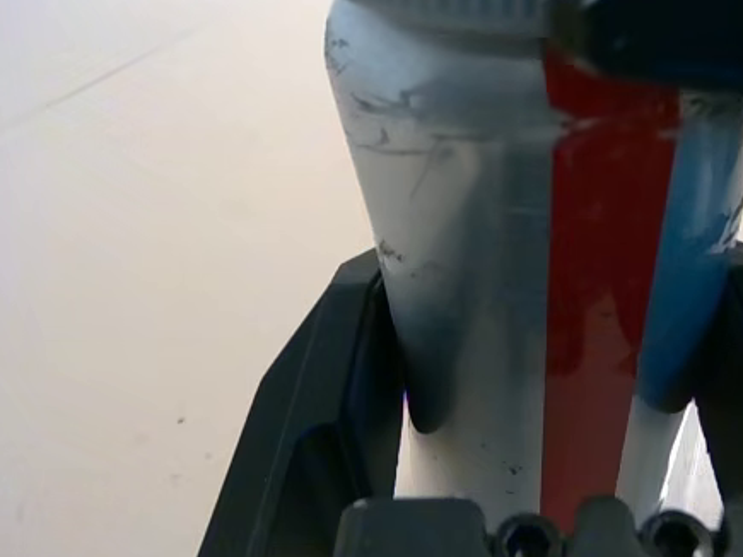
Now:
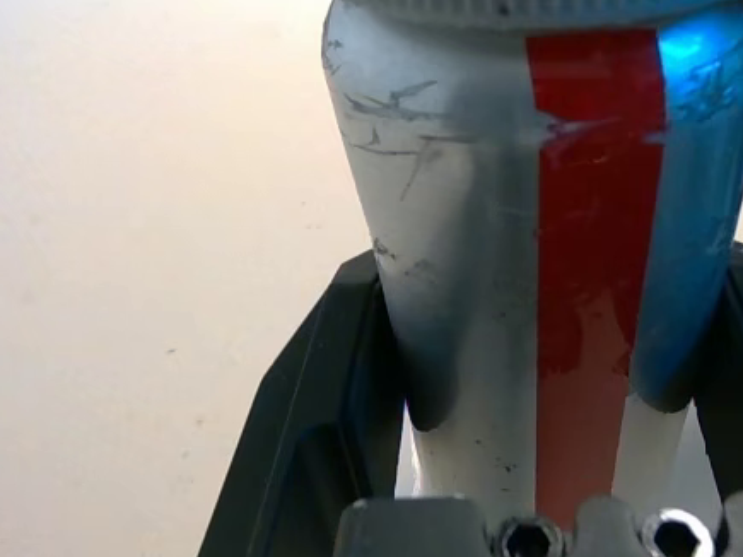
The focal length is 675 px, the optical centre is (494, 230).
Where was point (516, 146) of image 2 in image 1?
moved
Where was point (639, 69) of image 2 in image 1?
moved
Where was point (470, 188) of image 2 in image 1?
moved
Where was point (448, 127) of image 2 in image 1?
moved
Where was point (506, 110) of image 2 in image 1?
moved
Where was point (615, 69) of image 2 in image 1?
moved
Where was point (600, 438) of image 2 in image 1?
on the gripper
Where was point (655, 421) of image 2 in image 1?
on the gripper
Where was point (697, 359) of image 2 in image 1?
on the gripper
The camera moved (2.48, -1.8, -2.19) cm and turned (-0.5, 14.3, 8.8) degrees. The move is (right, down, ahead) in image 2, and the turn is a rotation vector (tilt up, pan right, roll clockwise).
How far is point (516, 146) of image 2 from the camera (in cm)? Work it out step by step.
In image 1: it moved, so can't triangulate
Estimated depth ≈ 7.0 cm
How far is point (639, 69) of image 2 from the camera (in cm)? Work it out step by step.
In image 1: it moved, so can't triangulate
Estimated depth ≈ 6.7 cm
